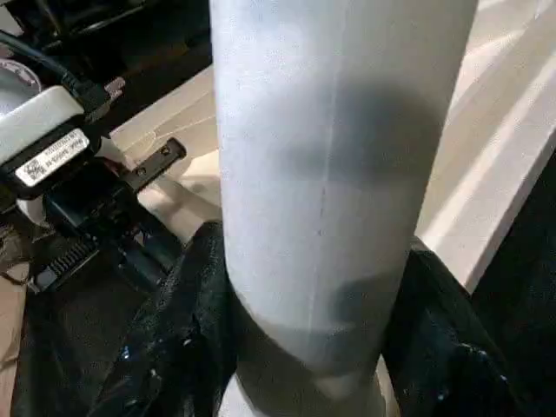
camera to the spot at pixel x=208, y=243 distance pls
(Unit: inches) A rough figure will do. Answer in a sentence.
Seen from the camera, the spot at pixel x=208, y=243 lies at a depth of 3 inches.

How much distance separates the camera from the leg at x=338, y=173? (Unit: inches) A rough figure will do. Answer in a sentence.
The depth of the leg at x=338, y=173 is 2 inches.

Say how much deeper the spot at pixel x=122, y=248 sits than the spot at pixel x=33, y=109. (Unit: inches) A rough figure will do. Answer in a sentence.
The spot at pixel x=122, y=248 is farther from the camera than the spot at pixel x=33, y=109 by 2 inches.

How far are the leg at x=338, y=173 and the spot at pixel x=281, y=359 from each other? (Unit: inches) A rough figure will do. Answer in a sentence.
distance from the leg at x=338, y=173 to the spot at pixel x=281, y=359 is roughly 2 inches

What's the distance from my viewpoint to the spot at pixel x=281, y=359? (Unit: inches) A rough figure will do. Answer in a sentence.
Relative to the camera, the spot at pixel x=281, y=359 sits at a depth of 3 inches.

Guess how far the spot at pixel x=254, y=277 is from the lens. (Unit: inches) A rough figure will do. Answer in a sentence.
Looking through the camera, the spot at pixel x=254, y=277 is about 3 inches away.

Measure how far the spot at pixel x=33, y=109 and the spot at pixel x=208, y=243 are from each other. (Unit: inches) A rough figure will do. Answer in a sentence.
The estimated distance from the spot at pixel x=208, y=243 to the spot at pixel x=33, y=109 is 7 inches.

